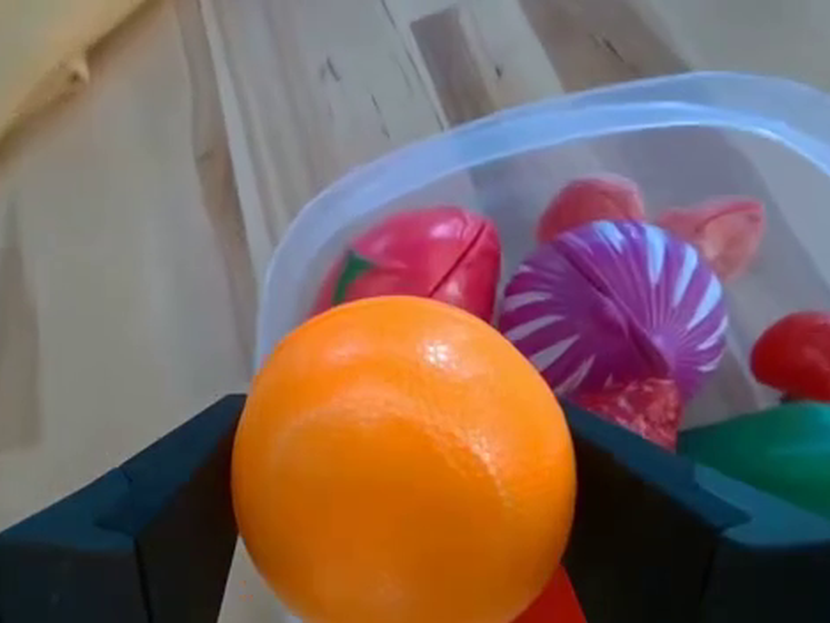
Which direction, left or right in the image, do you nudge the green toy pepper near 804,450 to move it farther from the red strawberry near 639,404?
right
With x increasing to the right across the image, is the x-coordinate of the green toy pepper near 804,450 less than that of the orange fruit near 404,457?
no
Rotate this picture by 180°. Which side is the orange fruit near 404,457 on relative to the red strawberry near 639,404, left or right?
right
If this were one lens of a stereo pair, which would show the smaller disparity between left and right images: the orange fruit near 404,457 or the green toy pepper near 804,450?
the green toy pepper
